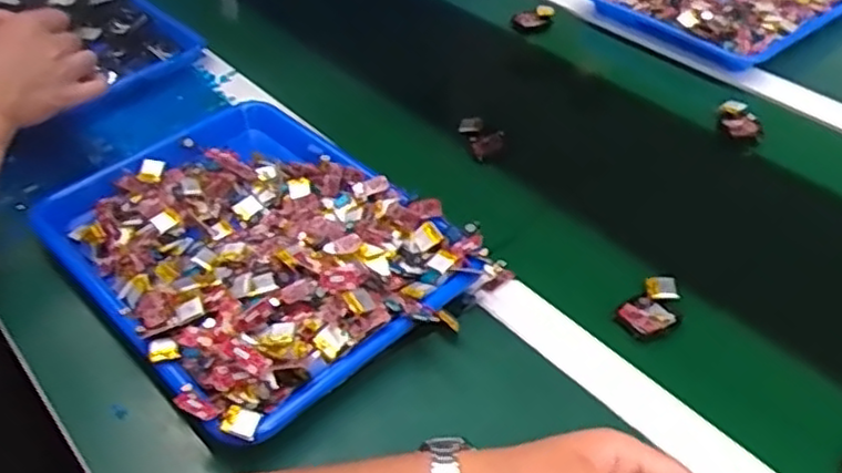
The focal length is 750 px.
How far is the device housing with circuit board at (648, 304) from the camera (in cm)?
58.5
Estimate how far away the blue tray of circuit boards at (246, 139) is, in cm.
62.1
